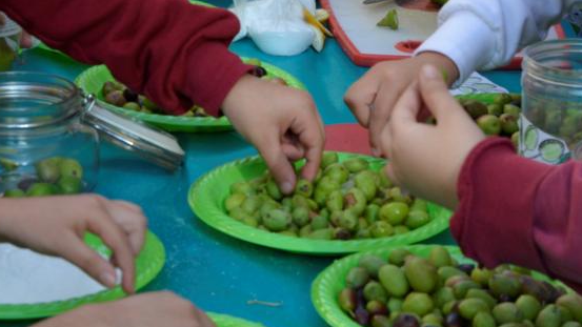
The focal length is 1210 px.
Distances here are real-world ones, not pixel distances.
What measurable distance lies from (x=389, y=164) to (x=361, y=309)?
152 millimetres

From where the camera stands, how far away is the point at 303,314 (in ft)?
4.02

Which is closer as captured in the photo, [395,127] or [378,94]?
[395,127]

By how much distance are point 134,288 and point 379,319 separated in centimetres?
25

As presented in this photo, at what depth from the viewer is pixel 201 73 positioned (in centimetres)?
160

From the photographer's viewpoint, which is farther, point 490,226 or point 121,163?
point 121,163

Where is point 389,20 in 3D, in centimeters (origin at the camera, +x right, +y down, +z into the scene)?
(17, -25, 211)

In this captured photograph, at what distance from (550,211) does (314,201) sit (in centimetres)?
50

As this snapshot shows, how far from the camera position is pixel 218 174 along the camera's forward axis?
59.7 inches

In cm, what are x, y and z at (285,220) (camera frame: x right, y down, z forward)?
(-1, 7, 138)

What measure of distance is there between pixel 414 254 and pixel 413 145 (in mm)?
220

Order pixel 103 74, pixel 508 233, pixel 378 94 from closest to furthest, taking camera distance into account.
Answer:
pixel 508 233 → pixel 378 94 → pixel 103 74

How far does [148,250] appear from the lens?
1302mm

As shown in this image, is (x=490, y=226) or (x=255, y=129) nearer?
(x=490, y=226)

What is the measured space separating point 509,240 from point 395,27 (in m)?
1.16

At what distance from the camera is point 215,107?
1.59 m

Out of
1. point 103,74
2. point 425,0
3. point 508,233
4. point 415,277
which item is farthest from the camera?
point 425,0

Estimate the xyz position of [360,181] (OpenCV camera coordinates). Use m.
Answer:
(0.08, 0.02, 1.46)

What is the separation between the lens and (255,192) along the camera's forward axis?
147cm

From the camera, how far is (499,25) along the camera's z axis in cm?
157

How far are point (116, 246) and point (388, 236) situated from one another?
0.40 metres

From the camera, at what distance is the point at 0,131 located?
1.39 m

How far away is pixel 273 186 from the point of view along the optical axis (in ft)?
4.81
